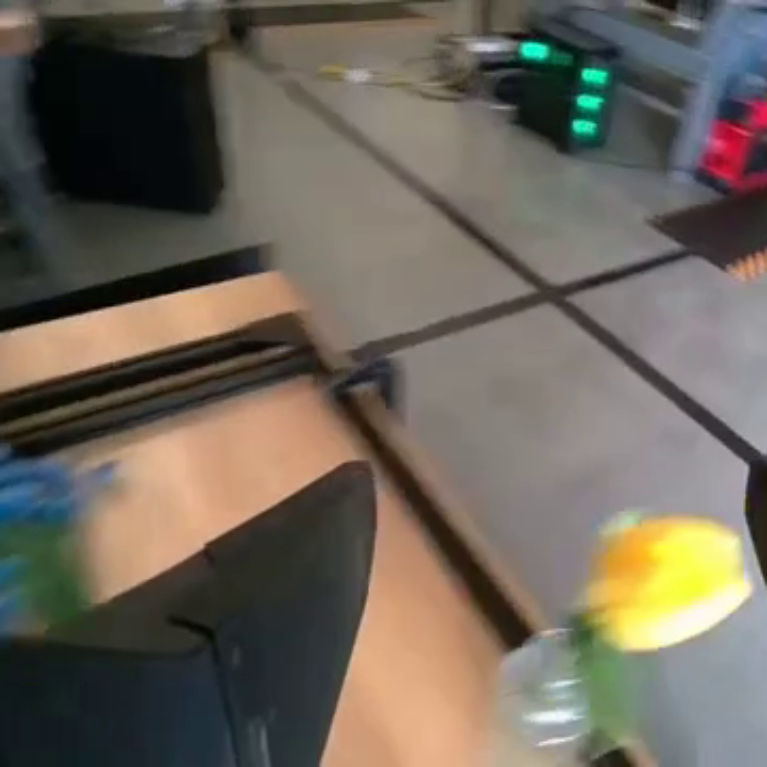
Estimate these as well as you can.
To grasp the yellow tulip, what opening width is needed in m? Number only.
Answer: 0.032
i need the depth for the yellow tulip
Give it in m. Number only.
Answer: 0.177
